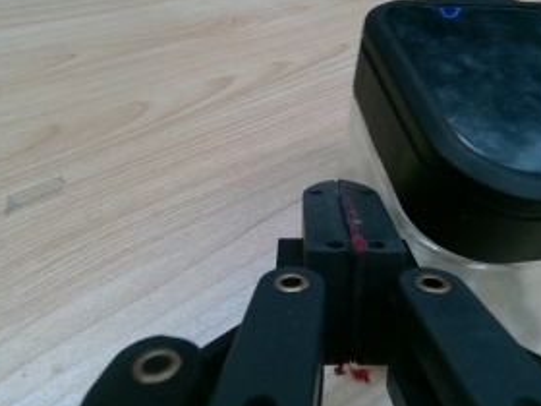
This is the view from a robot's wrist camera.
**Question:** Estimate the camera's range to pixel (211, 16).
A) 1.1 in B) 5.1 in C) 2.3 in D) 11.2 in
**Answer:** D

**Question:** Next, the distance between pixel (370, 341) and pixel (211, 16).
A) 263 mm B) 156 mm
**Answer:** A

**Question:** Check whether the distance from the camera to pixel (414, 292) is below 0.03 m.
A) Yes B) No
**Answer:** B

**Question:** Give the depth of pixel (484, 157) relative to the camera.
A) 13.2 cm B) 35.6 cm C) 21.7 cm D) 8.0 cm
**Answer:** D

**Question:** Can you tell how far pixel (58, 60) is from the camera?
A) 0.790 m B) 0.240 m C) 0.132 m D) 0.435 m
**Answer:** B

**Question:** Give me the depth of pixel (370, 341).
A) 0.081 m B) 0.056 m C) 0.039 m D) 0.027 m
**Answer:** A

